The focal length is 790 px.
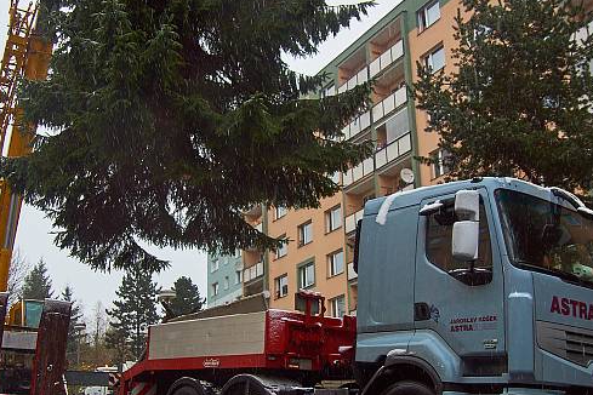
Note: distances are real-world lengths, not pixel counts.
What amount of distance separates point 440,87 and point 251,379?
320 inches

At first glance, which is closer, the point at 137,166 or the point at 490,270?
the point at 490,270

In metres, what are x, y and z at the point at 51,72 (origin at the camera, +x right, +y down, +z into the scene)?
(-4.34, -2.22, 14.02)

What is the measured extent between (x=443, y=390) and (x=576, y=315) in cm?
145

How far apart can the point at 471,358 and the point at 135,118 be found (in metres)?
7.05

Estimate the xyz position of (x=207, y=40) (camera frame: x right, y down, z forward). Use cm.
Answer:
(-161, -284, 1441)

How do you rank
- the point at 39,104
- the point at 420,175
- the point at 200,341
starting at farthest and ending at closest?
the point at 420,175 → the point at 39,104 → the point at 200,341

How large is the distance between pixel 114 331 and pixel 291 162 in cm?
5762

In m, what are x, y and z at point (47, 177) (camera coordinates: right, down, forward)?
(-4.26, -0.34, 13.49)

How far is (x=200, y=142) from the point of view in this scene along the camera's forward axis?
1379 cm

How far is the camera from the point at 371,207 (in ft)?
29.7

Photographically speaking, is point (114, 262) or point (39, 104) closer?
point (39, 104)

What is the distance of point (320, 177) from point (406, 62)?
79.2 ft

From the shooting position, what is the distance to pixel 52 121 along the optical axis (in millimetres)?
13290

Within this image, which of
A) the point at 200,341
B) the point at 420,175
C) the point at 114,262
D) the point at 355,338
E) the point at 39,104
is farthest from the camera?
the point at 420,175

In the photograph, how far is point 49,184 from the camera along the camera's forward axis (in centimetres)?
1329

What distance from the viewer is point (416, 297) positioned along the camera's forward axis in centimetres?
809

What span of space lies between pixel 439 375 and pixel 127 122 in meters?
7.03

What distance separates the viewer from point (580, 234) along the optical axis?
8.28m

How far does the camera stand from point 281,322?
9806mm

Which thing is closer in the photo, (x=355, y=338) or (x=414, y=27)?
(x=355, y=338)

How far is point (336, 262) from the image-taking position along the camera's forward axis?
40.8 meters

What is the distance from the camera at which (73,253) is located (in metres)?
15.3
